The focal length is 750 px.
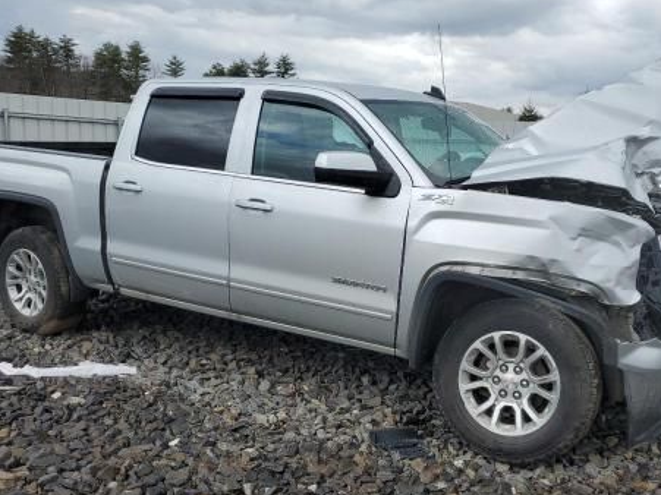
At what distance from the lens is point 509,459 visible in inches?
143

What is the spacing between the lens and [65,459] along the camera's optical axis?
3.74m

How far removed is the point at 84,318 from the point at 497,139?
336 centimetres

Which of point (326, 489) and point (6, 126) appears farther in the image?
point (6, 126)

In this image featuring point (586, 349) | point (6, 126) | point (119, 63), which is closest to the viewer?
point (586, 349)

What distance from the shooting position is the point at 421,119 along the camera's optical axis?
4.57 metres

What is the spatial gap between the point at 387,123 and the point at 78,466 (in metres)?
2.41

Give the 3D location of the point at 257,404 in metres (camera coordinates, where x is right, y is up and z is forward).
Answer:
(-0.44, -0.94, 4.49)

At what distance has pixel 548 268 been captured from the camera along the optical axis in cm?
346

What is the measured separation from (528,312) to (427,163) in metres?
1.04

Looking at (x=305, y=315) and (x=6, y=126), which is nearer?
(x=305, y=315)

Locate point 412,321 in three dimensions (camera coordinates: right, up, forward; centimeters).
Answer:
(43, -39, 388)

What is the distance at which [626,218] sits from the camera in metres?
3.33

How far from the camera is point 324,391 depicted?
468 cm

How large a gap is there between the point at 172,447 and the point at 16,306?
2.51 metres

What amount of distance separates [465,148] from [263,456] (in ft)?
7.06

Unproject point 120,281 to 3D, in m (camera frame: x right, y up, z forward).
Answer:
(-1.43, -0.24, 5.19)

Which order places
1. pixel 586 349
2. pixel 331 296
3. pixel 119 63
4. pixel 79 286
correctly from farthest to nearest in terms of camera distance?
pixel 119 63, pixel 79 286, pixel 331 296, pixel 586 349

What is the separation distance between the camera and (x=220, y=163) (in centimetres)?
469

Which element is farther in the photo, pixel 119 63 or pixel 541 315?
pixel 119 63

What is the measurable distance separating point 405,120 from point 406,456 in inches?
75.5

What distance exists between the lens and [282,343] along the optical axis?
18.0 feet

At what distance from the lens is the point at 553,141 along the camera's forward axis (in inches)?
156
